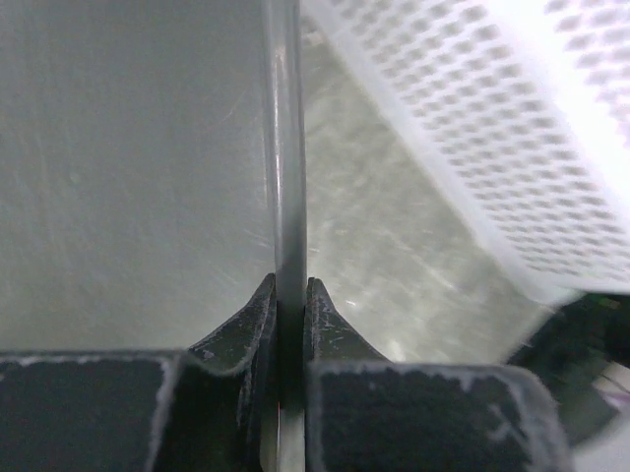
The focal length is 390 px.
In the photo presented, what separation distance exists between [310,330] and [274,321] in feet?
0.038

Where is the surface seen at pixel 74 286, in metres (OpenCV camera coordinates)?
(-0.119, 0.024, 0.190)

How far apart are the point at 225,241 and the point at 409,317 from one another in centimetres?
16.8

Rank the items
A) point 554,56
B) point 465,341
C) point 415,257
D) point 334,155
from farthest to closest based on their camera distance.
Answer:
point 465,341 > point 415,257 > point 334,155 > point 554,56

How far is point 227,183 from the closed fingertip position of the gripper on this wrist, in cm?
6.6

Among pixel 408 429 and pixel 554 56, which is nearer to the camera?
pixel 408 429

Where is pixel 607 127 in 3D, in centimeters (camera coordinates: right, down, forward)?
(13.4, -5.1, 17.3)

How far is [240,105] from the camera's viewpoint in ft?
0.553

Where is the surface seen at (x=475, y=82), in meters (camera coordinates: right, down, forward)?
(0.083, -0.080, 0.195)

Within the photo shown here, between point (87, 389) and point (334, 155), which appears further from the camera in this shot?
point (334, 155)

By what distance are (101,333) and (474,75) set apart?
23.2 cm

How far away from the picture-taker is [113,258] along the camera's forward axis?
0.613 ft

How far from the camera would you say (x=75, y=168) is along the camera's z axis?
17.7 cm

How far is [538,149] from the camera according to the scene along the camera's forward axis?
7.83 inches

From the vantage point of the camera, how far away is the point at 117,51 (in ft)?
0.538

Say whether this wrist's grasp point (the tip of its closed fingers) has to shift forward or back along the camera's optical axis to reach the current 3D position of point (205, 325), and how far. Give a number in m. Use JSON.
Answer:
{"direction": "forward", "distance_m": 0.046}

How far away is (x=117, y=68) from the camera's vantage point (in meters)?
0.166

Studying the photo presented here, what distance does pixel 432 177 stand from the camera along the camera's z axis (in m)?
0.273

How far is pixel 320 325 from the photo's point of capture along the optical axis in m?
0.093

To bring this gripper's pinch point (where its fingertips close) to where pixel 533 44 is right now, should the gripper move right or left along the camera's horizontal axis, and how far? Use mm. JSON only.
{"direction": "right", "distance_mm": 92}

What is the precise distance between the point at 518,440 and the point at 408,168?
0.252 meters

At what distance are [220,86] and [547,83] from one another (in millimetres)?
145

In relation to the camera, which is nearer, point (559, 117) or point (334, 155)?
point (559, 117)

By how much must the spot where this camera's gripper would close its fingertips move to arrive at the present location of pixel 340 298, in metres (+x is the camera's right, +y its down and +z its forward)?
(0.018, 0.024, 0.130)

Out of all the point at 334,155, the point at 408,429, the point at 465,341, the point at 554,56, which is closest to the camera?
the point at 408,429

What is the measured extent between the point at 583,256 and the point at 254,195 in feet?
0.659

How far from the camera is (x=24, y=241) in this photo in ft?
0.608
